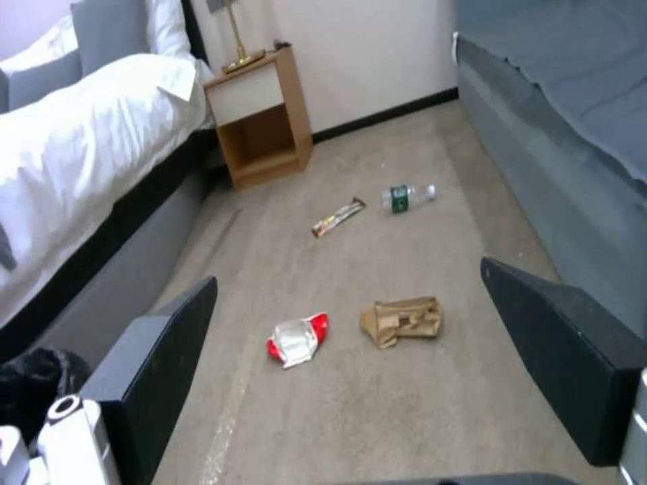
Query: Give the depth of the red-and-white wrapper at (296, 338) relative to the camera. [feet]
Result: 2.6
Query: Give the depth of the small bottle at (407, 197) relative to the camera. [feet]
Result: 3.6
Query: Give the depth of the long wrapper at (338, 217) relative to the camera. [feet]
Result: 4.0
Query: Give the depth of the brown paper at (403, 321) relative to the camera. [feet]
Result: 2.3
